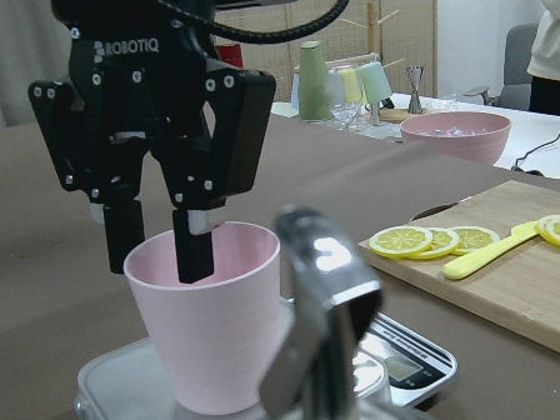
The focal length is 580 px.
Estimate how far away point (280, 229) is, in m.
0.092
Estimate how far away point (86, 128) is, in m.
0.295
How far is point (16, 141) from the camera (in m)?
1.137
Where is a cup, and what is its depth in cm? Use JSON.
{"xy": [213, 328], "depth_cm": 26.6}
